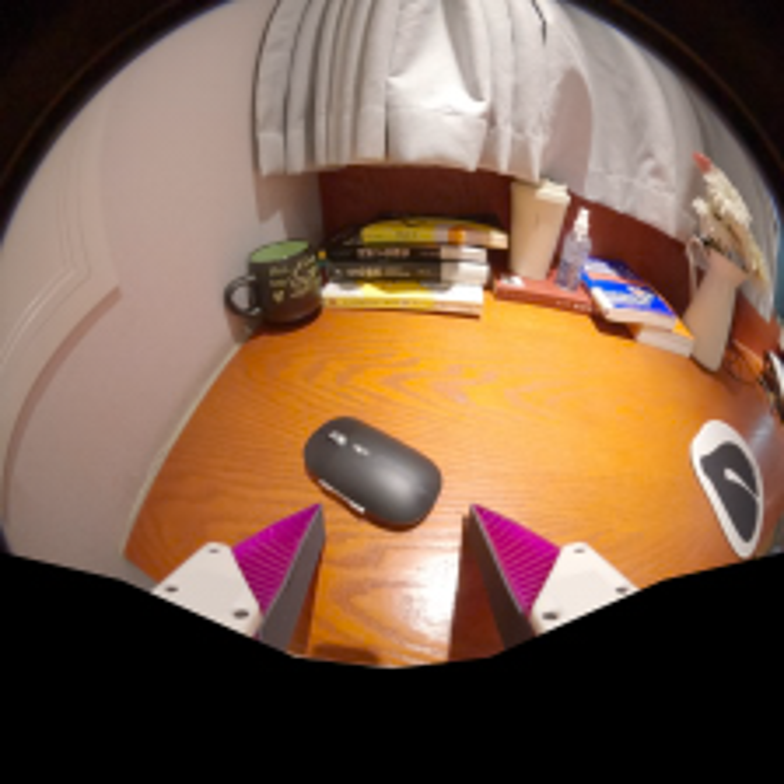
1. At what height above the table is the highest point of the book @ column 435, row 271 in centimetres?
About 5.1 centimeters
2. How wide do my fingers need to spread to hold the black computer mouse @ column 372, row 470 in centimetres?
About 5.3 centimeters
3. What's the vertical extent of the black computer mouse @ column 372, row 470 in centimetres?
About 3.0 centimeters
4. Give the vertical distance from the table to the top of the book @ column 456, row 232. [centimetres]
About 9.5 centimeters
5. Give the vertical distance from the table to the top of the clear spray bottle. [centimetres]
About 14.0 centimeters
